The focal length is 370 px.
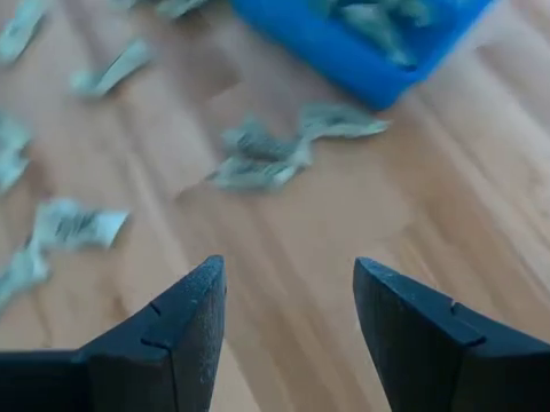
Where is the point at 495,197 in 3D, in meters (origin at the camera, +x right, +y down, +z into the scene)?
(0.126, -0.005, 0.217)

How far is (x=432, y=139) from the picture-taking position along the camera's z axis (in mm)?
230

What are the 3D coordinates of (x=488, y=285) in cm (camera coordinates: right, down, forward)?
(11.5, 4.3, 20.3)

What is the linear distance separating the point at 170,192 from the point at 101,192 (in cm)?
4.6

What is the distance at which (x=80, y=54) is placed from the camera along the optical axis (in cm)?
26.9

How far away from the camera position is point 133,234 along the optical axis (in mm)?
226

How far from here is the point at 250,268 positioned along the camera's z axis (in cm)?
21.5

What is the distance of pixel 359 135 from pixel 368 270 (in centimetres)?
14.8

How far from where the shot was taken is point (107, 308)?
214mm

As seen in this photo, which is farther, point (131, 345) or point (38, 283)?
point (38, 283)

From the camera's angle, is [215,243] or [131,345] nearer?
[131,345]

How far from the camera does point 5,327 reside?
215 mm

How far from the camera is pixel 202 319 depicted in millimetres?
76

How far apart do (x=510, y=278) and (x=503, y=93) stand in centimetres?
11.5

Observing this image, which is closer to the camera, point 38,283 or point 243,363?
point 243,363

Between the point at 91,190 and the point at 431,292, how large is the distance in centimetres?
22.0

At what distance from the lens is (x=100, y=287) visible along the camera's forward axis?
0.714 ft
